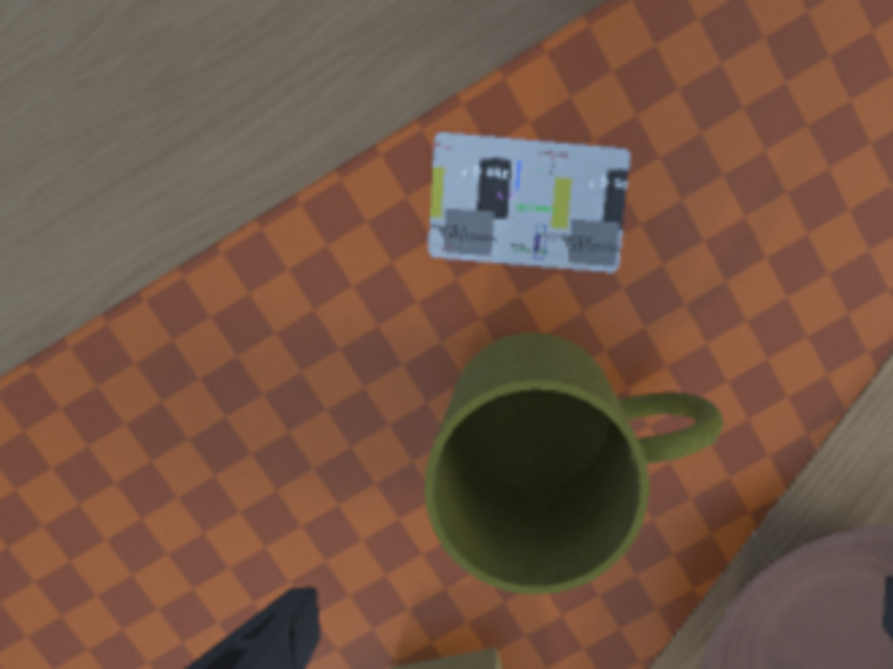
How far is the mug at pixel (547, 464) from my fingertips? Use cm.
About 22.6 cm.
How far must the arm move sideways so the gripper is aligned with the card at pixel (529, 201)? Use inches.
Looks like 0.7 in left.
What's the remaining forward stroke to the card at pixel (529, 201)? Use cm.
22.6 cm ahead.
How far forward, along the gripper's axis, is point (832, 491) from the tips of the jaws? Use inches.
8.9 in in the pointing direction.
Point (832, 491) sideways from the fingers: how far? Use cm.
Should be 12.8 cm right.
